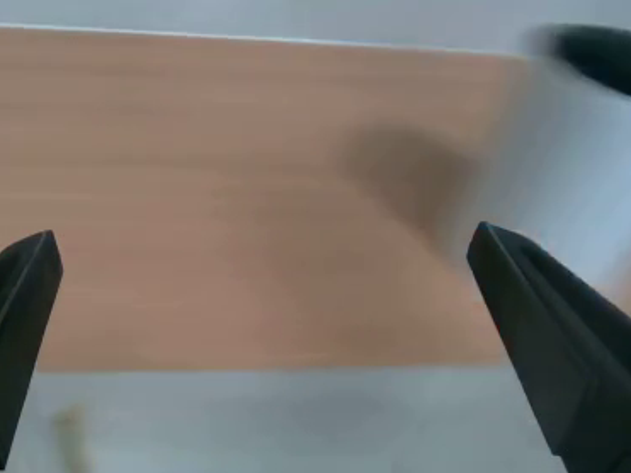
Say how far the point at (568, 46) is from the point at (502, 41). Answer in cm.
=> The distance from the point at (568, 46) to the point at (502, 41) is 54.8 centimetres.
Compute the depth of the point at (492, 205) in camera coordinates. Answer in cm.
=> In this image, the depth of the point at (492, 205) is roughly 50.4 centimetres.
I'd like the distance from the camera to the point at (89, 257). Answer in cm.
=> Measured from the camera, the point at (89, 257) is 46.4 centimetres away.
